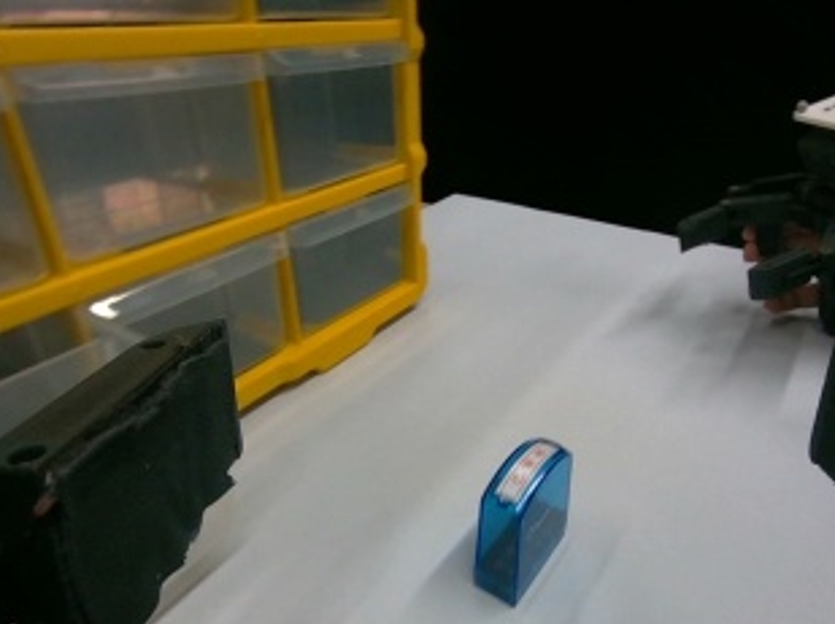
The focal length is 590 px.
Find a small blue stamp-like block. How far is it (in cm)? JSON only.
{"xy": [522, 509], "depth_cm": 23.0}
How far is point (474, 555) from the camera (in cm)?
27.5
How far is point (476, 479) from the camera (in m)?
0.32
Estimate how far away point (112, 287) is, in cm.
26.5
